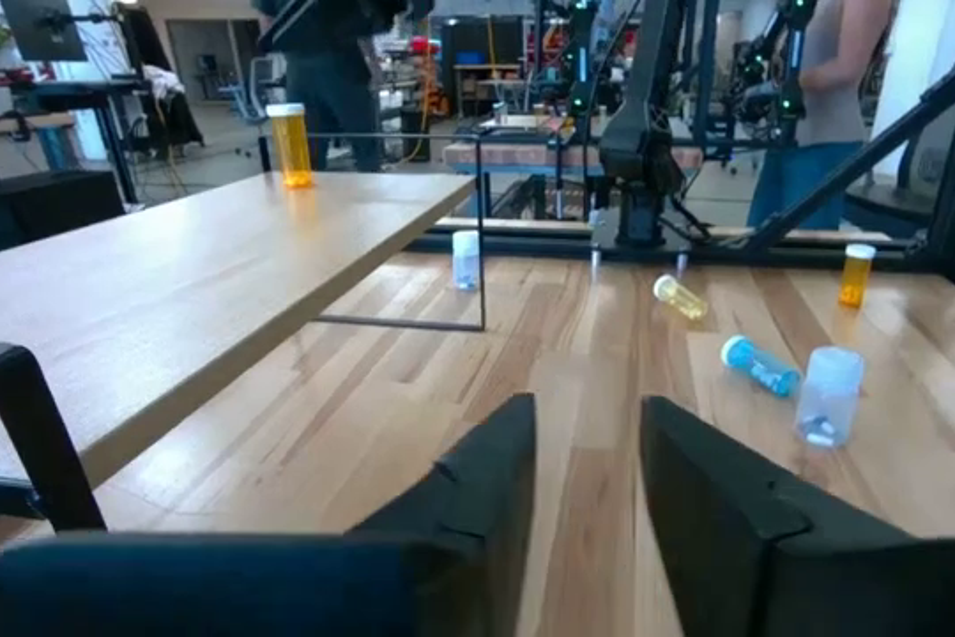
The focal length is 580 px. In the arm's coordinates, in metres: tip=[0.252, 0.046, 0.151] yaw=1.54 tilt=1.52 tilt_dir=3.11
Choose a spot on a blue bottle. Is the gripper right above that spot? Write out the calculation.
Blue bottle: pixel (743, 356)
Spot straight below the gripper: below the picture
Gap right in the picture: about 0.149 m
Gap up in the picture: about 0.330 m
Picture right, in the arm's axes = (cos(yaw), sin(yaw)) = (cos(1.54), sin(1.54)) = (0.031, 1.000)
Picture up, in the arm's axes = (-sin(yaw), cos(yaw)) = (-1.000, 0.031)
Move = gap right * picture right + gap up * picture up = 0.149 * (0.031, 1.000) + 0.330 * (-1.000, 0.031) = (-0.325, 0.159) m
Goal = tip + move = (0.252, 0.046) + (-0.325, 0.159) = (-0.073, 0.205) m
Length of the move = sqrt((-0.325)^2 + 0.159^2) = 0.362 m
Lined up (within 0.02 m)? 0.362 >= 0.02, so no
